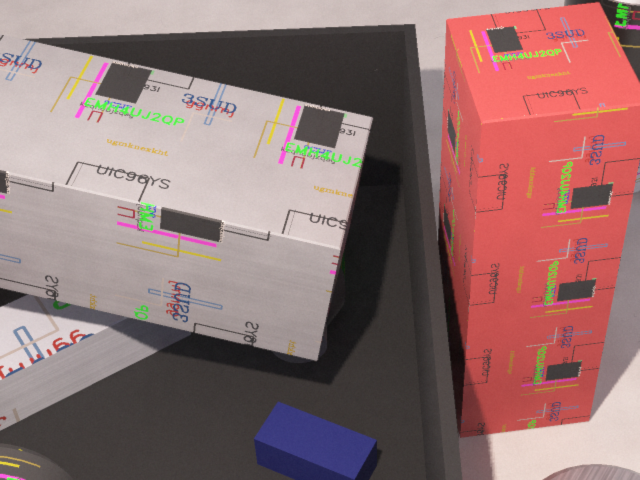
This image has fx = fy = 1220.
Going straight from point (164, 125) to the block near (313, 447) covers 6.8 inches.
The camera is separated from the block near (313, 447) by 23.6 inches.
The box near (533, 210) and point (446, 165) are 2.7 inches apart.
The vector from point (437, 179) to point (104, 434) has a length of 10.6 inches.
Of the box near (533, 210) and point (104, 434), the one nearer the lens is the box near (533, 210).
